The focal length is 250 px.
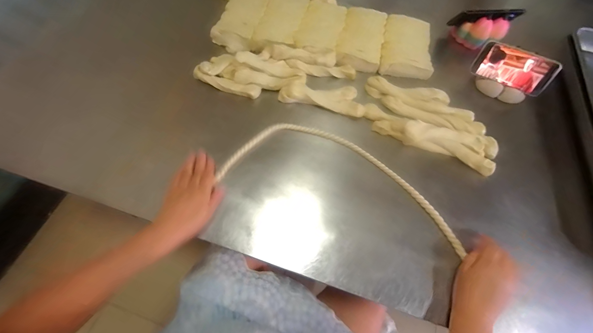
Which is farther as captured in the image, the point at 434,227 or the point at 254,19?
the point at 254,19

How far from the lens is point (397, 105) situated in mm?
557

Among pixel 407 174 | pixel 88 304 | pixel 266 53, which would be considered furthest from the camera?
pixel 266 53

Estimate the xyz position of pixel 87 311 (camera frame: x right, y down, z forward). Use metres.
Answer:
(-0.297, 0.205, 0.357)

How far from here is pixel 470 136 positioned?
48.9 cm

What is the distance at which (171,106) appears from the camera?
3.449 feet

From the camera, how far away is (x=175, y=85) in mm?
1082

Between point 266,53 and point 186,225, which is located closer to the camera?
point 186,225

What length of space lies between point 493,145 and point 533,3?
0.88 metres

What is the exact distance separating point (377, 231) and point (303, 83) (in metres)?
0.34

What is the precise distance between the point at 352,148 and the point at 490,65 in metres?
0.40

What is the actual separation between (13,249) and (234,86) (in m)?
1.08

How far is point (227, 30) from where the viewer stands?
0.61 metres

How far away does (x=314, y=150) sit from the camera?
1.653 feet

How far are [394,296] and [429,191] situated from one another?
0.21 meters

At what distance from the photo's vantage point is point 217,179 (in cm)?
47.1

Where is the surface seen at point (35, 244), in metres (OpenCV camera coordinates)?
(-1.049, 0.312, 1.012)

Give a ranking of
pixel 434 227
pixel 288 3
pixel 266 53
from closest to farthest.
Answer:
pixel 434 227 < pixel 266 53 < pixel 288 3

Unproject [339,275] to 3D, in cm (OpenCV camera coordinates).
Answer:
(7.2, 18.1, 41.8)

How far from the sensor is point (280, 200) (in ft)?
1.54

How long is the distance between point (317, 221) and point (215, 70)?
0.40 m

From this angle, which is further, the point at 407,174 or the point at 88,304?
the point at 407,174

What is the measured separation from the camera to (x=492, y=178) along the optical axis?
55.3 centimetres
